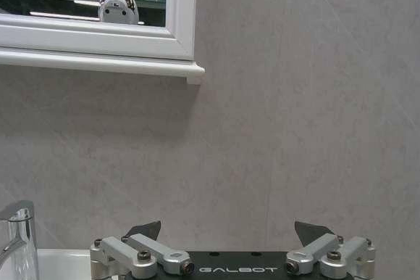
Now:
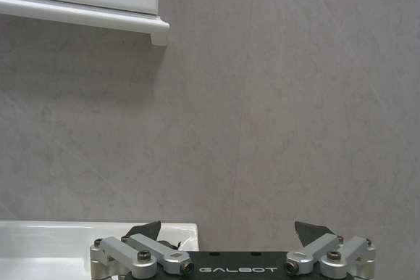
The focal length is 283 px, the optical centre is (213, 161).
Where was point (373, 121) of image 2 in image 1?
[408, 148]
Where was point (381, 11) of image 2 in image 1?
[411, 39]
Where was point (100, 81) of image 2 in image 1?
[139, 119]
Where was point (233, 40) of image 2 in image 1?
[263, 76]
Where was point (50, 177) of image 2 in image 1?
[94, 208]
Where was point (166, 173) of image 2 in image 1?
[200, 203]
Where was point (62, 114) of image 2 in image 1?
[106, 150]
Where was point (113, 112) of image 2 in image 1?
[151, 147]
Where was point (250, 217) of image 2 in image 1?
[284, 246]
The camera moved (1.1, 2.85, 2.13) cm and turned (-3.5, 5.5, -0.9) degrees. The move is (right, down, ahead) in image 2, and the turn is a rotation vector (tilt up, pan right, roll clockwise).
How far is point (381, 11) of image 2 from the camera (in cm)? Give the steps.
In image 1: (411, 39)
Lens distortion: small
Corrected for the turn = (411, 39) rotated by (3.5, -5.5, 0.9) degrees = (380, 29)
Disparity in y = 29 − 11 = 18 px
Pixels from centre = 29 − 161 = -132 px
Depth = (focal length × move down − pixels from centre × move ahead) ÷ disparity = (283 × 2.85 − (-132) × 2.13) ÷ 18 = (806.55 − (-281.16)) ÷ 18 = 1087.71 ÷ 18 = 60.4 cm
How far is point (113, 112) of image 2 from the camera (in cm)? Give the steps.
In image 1: (151, 147)
Lens distortion: small
Corrected for the turn = (151, 147) rotated by (3.5, -5.5, 0.9) degrees = (122, 128)
Disparity in y = 128 − 112 = 16 px
Pixels from centre = 128 − 161 = -33 px
Depth = (focal length × move down − pixels from centre × move ahead) ÷ disparity = (283 × 2.85 − (-33) × 2.13) ÷ 16 = (806.55 − (-70.29)) ÷ 16 = 876.84 ÷ 16 = 54.8 cm
